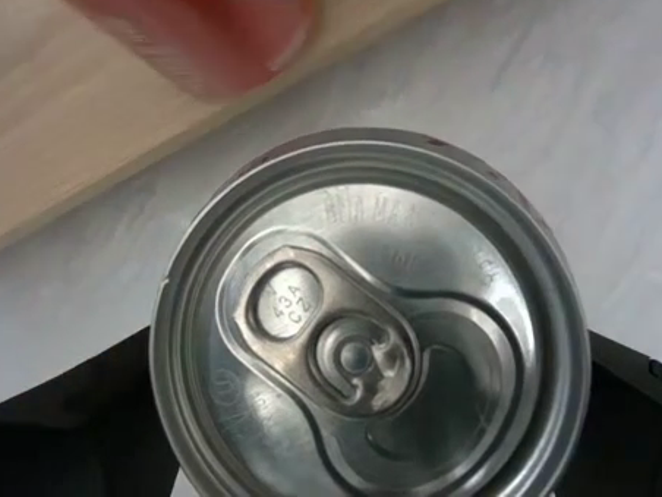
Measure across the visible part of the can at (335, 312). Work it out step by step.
True size ~ 6.0 cm
Edge pixels: (155, 312), (582, 312)
Apparent size = 582 - 155 = 427 px
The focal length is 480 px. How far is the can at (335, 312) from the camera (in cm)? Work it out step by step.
Distance from the camera = focal length * true size / apparent size = 480 * 6.0 / 427 = 6.7 cm
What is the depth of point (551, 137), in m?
0.189
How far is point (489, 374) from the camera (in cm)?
6.4
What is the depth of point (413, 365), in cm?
6.6
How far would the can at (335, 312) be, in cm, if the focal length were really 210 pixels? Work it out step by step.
Distance from the camera = focal length * true size / apparent size = 210 * 6.0 / 427 = 3.0 cm
